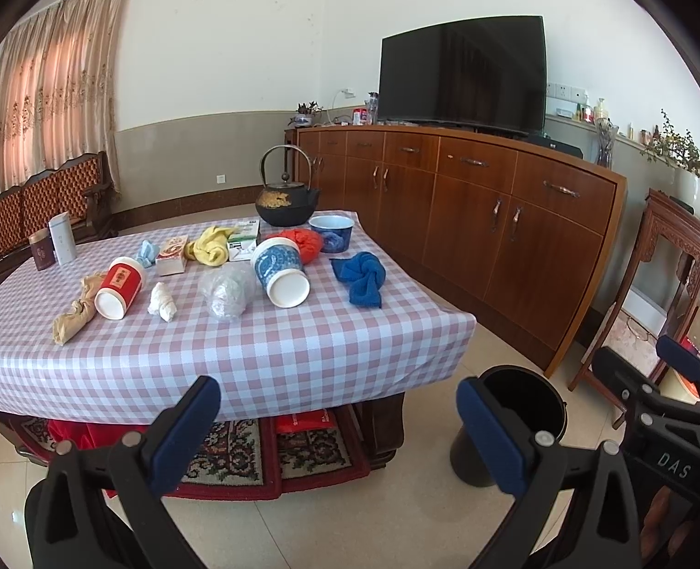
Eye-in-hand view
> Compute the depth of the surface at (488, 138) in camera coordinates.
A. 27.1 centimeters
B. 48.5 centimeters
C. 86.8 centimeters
C.
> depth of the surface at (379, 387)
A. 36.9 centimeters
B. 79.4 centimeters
A.
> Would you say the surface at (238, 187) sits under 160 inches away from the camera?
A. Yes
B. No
A.
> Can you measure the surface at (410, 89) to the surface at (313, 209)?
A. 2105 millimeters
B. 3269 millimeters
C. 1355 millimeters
C.
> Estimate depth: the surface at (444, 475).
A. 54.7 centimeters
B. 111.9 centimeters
A.
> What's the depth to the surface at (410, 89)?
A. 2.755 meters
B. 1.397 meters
B.
